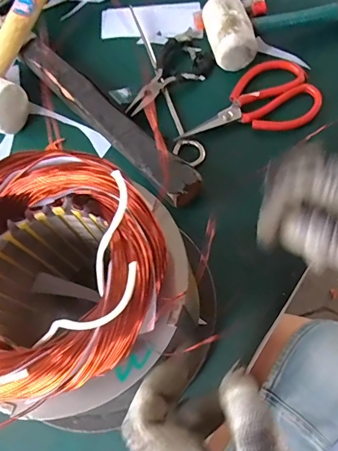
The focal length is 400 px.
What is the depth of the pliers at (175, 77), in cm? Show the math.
Edges: (180, 40), (132, 117)
Actual size parallel to the image plane ≈ 10.2 cm
Apparent size = √((180 - 132)² + (117 - 40)²) = 91 px
Depth = focal length · actual size / apparent size = 400 · 10.2 / 91 = 44.8 cm
